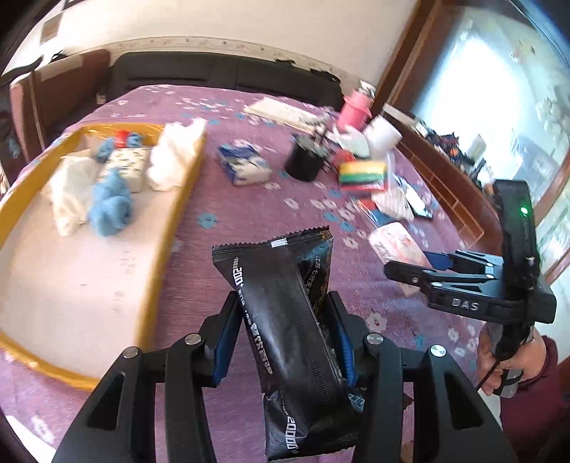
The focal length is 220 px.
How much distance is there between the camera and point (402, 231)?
211mm

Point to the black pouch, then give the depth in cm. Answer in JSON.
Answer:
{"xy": [285, 321], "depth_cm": 9.1}

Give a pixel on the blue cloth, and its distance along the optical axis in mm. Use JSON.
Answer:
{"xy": [110, 203], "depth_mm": 143}

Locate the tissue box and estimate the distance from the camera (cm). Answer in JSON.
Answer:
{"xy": [244, 166], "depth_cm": 26.5}

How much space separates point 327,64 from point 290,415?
1.999 m

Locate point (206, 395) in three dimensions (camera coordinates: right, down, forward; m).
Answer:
(-0.053, 0.106, 0.113)

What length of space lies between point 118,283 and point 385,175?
34.5 centimetres

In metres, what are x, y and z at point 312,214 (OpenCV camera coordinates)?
(0.037, -0.033, 0.282)

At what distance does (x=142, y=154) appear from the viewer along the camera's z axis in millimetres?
218

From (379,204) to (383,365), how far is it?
26.8 centimetres

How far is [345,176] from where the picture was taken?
334mm

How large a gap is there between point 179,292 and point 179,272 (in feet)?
0.063

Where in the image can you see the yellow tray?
[167, 249]

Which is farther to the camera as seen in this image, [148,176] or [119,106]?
[119,106]

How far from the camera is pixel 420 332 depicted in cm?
20.4

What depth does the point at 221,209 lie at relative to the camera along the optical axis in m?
0.236

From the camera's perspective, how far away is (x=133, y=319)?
12.8 centimetres

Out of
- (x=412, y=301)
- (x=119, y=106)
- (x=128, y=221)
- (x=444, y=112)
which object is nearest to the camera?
(x=128, y=221)

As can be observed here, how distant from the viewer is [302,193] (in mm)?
307

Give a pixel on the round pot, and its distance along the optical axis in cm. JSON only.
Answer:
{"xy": [305, 162], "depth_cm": 31.0}

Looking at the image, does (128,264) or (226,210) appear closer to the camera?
(128,264)

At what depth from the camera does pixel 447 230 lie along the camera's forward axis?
39.6 centimetres
